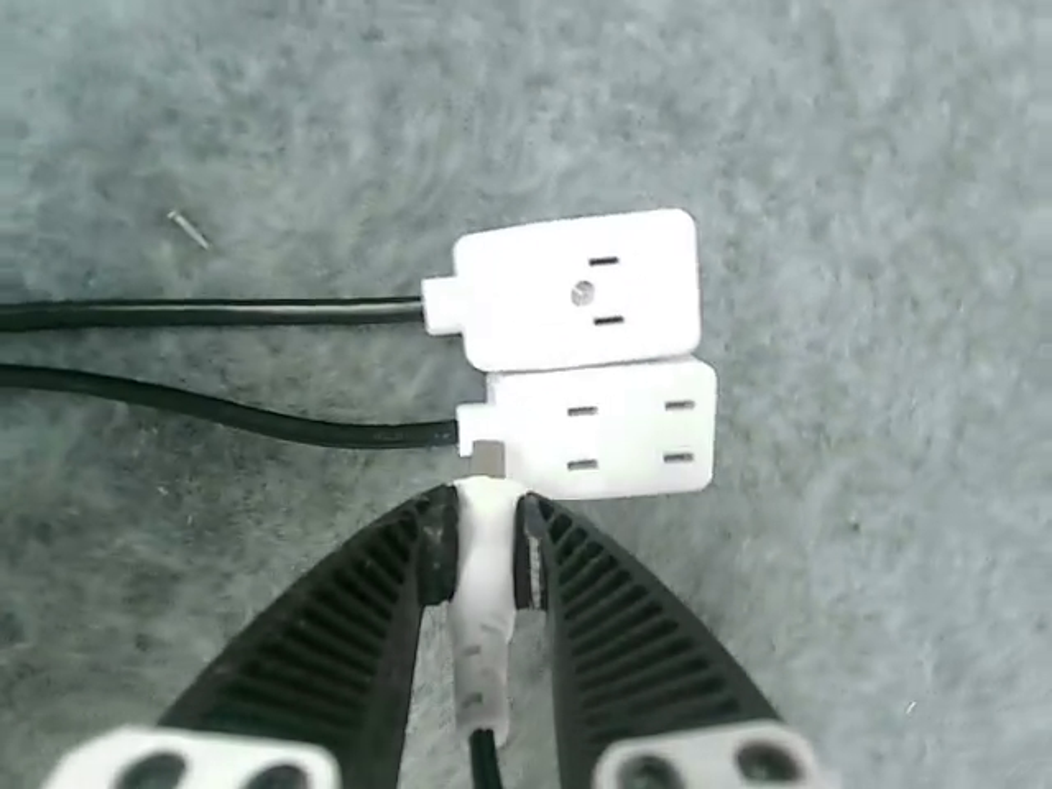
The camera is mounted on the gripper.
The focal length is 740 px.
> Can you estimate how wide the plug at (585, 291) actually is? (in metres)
About 0.030 metres
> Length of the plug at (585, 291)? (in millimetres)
About 57 millimetres
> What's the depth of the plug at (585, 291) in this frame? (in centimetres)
About 15.2 centimetres
